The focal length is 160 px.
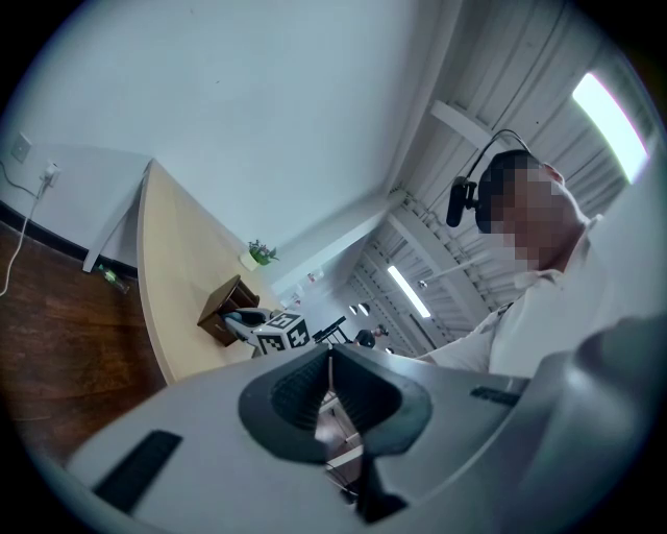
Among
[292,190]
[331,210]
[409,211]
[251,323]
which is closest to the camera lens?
[251,323]

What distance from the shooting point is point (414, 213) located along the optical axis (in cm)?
210.4

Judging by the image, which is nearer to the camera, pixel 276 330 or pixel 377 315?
pixel 276 330

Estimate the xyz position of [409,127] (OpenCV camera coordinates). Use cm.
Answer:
(67.2, -124.7, 105.2)

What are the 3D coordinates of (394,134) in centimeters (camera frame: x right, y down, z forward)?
(55.4, -121.8, 113.1)

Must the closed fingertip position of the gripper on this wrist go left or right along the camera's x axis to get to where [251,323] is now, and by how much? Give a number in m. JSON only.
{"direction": "left", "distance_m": 0.213}

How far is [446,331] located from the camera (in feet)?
10.172

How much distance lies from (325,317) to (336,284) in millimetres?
959

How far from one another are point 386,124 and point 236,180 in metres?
1.219

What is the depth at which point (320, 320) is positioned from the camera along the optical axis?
4146 mm

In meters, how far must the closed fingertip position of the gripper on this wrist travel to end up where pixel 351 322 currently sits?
4.294

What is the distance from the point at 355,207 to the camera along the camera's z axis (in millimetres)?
1911

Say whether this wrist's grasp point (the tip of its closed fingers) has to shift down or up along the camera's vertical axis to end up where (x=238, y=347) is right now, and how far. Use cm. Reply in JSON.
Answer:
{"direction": "down", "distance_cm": 17.4}

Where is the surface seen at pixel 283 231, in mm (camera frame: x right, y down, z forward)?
(-485, -354, 1474)

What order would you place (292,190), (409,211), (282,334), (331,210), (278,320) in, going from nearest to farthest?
(282,334)
(278,320)
(292,190)
(331,210)
(409,211)

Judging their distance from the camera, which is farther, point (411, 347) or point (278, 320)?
point (411, 347)

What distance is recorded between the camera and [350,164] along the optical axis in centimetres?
121.9

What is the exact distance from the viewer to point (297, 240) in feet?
5.843

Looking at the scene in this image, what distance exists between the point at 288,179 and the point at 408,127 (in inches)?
46.46

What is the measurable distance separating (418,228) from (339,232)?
1.153 meters

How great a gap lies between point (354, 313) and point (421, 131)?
13.096ft

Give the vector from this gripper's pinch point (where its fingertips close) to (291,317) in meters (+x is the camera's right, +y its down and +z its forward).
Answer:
(-0.089, 0.043, 0.178)

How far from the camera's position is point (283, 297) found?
2266 mm

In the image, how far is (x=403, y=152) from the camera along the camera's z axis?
1.285 metres

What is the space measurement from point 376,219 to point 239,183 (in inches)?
66.85

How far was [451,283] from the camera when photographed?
1.853 metres

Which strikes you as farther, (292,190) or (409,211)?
(409,211)
